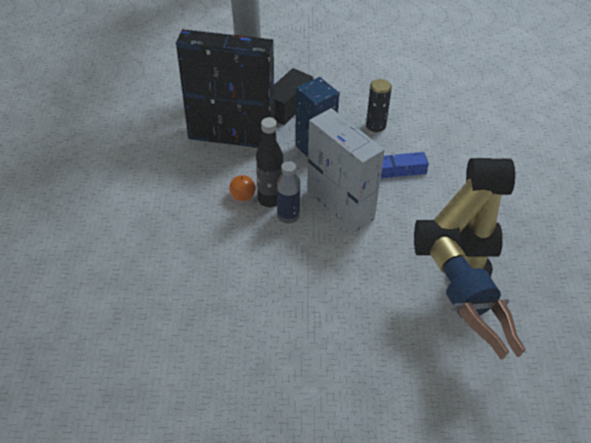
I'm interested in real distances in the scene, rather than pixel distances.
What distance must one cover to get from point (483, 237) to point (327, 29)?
96.5cm

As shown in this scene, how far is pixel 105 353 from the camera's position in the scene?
4.685 ft

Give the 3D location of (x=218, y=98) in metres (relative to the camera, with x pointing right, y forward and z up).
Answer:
(-0.180, 1.714, 0.287)

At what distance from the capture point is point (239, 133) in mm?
1787

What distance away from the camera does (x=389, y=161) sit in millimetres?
1738

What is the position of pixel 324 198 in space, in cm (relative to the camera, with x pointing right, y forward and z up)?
(6.6, 167.2, 5.1)

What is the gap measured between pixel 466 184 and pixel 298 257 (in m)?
0.402

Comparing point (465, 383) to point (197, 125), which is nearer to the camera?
point (465, 383)

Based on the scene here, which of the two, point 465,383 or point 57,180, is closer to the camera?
point 465,383

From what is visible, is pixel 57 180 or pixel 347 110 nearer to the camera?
pixel 57 180

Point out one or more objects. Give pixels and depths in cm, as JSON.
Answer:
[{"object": "box", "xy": [343, 169], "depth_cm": 154.3}]

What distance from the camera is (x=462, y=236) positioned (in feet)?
4.787

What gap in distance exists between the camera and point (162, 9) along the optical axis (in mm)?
2205

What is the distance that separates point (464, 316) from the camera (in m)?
1.287

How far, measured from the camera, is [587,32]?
2.157 m

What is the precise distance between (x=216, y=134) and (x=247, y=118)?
0.330ft

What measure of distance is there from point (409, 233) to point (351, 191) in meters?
0.180

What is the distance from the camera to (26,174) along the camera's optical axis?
1.743 meters
